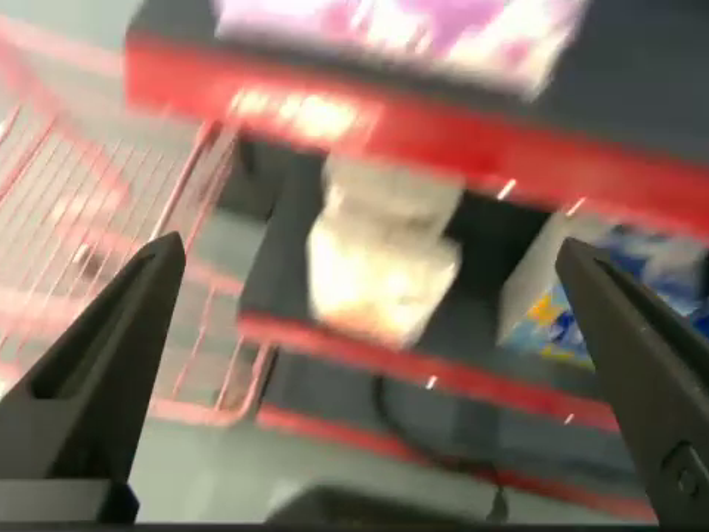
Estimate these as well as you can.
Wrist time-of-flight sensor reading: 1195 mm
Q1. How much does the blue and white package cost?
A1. Can't tell from the photo

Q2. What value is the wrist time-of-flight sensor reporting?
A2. The wrist time-of-flight sensor is reporting 1195 mm.

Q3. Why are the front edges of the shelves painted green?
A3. The front edges of the shelves are red, not green.

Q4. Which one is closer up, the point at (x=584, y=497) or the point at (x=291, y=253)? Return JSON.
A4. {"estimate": "point at (x=291, y=253)"}

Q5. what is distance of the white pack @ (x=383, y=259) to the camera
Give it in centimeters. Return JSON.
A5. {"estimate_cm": 55.2}

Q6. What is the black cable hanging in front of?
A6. The lowest shelf

